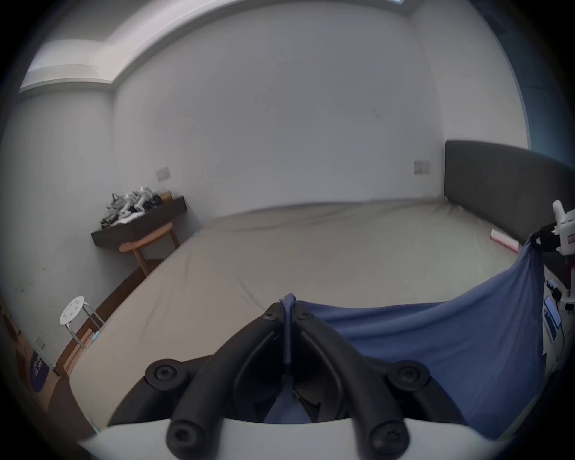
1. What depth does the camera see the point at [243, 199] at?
1266 mm
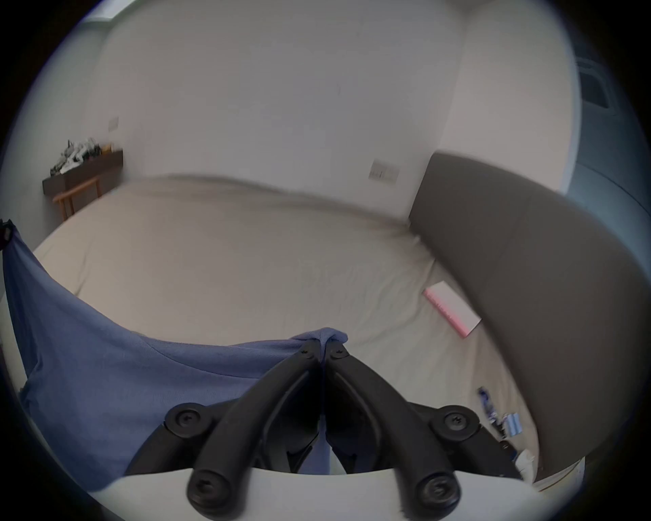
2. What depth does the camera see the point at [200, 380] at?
195 mm
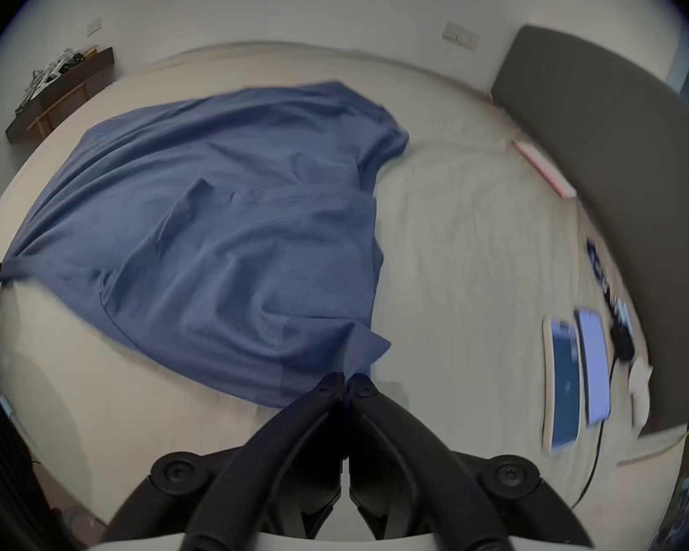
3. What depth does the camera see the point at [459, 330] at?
181 mm
